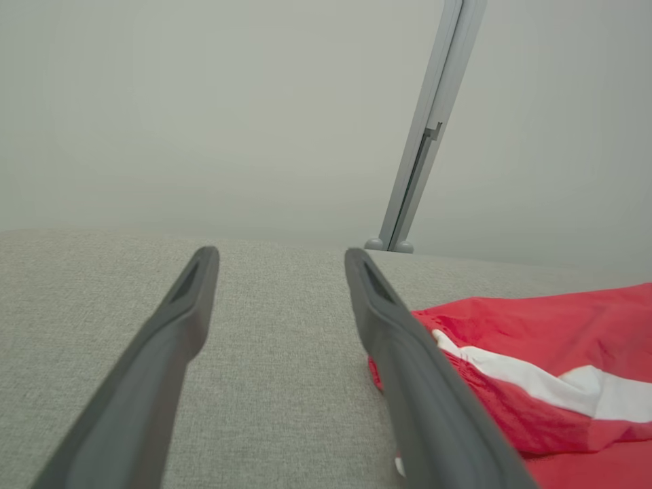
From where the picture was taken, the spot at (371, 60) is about 0.581 meters away.
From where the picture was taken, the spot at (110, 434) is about 0.051 meters away.
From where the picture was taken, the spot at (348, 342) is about 0.278 meters away.
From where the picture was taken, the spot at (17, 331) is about 0.226 meters away.
